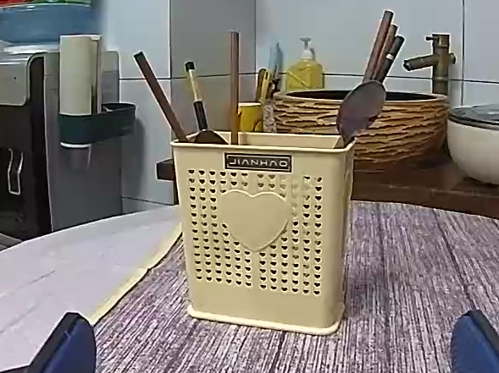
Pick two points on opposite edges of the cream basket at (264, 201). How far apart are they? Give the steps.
Physical span ≈ 13.3 cm
Edge pixels: (183, 229), (346, 235)
Span in the image = √((346 - 183)² + (235 - 229)²) = 163 px
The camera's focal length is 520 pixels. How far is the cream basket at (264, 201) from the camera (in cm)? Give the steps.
Distance from the camera = focal length × physical span / span in the image = 520 × 13.3 / 163 = 42.4 cm
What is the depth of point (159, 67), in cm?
116.8
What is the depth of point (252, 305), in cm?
42.8
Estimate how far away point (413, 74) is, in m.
1.305
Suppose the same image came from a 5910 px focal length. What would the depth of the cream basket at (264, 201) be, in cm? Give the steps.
Distance from the camera = focal length × physical span / span in the image = 5910 × 13.3 / 163 = 482.2 cm
